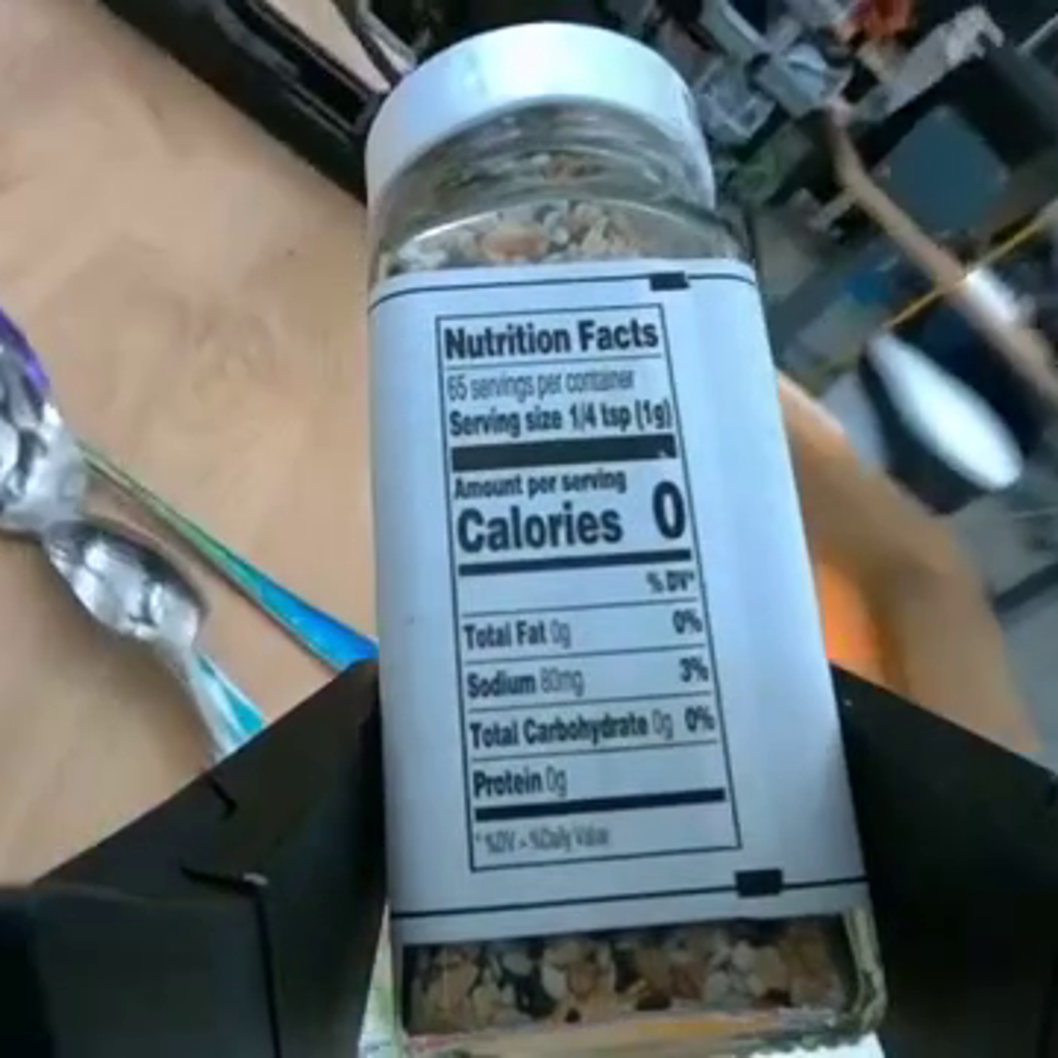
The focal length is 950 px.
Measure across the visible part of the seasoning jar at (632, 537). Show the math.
Actual size ~ 4.0 cm
Edge pixels: (376, 564), (797, 520)
Size in the image = sqrt((797 - 376)**2 + (564 - 520)**2) = 423 px
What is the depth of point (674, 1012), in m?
0.076
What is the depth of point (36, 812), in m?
0.216
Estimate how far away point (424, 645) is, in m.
0.084
